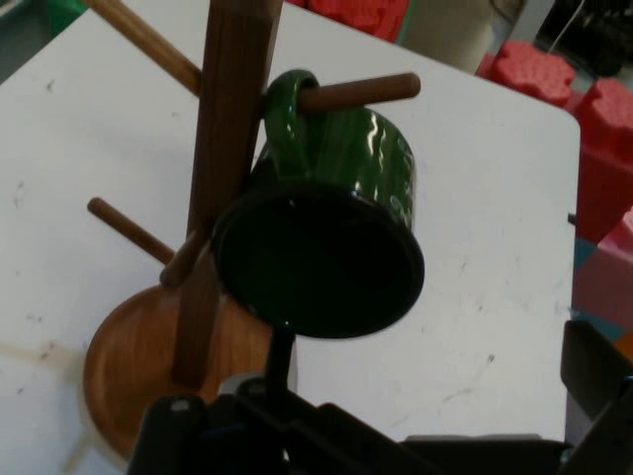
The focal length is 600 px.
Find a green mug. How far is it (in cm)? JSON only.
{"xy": [317, 251], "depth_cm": 29.4}
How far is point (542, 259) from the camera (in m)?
0.610
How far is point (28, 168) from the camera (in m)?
0.546
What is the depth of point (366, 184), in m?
0.233
